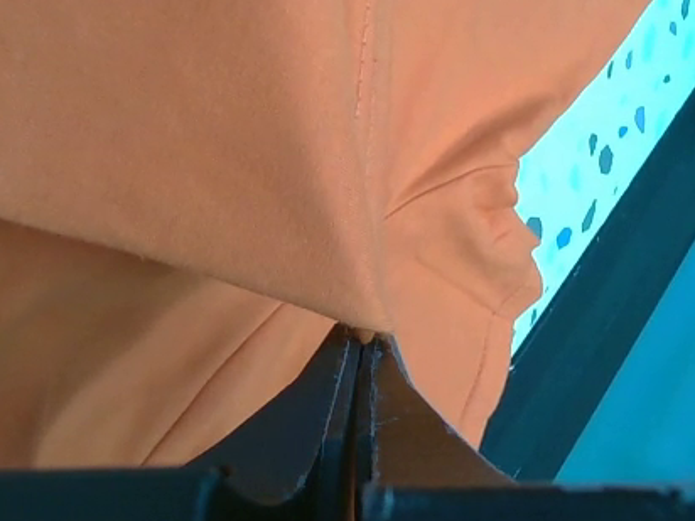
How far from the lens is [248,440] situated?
0.280 feet

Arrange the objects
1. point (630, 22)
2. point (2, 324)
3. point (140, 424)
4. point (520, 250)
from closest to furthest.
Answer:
point (2, 324) < point (140, 424) < point (520, 250) < point (630, 22)

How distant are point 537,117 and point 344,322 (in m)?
0.181

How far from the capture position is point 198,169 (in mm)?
119

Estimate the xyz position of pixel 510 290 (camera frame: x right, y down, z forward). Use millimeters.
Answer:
(71, 13, 284)

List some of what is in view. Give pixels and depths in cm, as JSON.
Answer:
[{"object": "orange t-shirt", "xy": [186, 71], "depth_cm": 11.5}]

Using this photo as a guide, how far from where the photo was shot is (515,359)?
1.061 ft

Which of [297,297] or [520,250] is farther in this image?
[520,250]

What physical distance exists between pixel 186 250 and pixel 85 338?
5.4cm

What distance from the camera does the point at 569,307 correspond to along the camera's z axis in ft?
1.141

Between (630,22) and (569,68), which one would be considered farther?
(630,22)

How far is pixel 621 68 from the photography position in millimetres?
318

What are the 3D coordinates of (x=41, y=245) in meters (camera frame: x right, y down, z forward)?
(-0.067, -0.003, 0.148)

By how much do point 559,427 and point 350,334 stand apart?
28.5 centimetres

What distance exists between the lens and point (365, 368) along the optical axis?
0.114m

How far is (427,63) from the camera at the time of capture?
0.218 meters

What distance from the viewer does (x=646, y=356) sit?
467 mm

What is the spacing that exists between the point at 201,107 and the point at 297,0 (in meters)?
0.025
